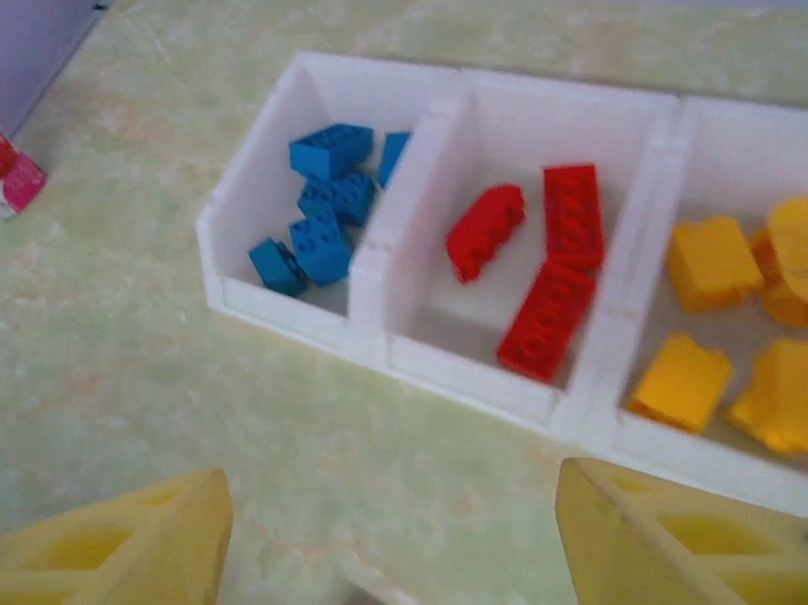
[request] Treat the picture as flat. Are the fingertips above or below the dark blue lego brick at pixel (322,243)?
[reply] below
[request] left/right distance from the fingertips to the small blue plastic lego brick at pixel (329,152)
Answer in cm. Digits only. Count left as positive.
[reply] +3.7
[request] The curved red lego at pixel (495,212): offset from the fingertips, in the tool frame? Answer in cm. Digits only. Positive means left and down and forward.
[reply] [-6.7, +2.1, +23.6]
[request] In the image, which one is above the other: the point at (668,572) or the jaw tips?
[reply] the jaw tips
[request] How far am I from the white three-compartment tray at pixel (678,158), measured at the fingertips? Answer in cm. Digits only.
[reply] 23.5
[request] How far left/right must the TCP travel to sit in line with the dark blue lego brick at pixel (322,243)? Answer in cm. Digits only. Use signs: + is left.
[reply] +4.0
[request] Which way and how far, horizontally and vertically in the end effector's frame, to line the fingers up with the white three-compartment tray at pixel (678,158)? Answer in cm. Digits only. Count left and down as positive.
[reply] [-14.2, -2.2]
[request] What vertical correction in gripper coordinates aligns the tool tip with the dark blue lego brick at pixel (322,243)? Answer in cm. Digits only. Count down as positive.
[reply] +4.4
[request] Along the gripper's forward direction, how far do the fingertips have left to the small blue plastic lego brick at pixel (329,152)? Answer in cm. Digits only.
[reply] 27.9
